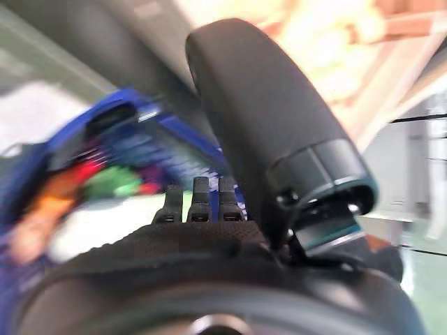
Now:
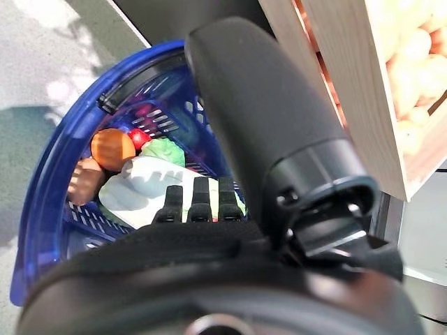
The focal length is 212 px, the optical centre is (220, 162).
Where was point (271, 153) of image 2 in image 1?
on the gripper
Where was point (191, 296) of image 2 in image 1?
on the gripper
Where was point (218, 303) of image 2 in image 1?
on the gripper
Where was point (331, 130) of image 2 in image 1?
on the gripper
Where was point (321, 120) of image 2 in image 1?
on the gripper
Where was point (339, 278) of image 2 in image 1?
on the gripper
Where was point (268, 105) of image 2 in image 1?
on the gripper
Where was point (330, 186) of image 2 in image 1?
on the gripper
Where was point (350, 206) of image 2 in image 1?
on the gripper
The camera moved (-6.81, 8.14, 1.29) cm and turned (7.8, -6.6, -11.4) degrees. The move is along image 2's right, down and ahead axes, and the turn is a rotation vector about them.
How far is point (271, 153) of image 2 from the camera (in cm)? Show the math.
In image 1: it moves with the camera, so can't triangulate
Depth: about 5.7 cm
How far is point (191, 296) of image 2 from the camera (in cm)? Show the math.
In image 1: it moves with the camera, so can't triangulate
Depth: about 5.0 cm
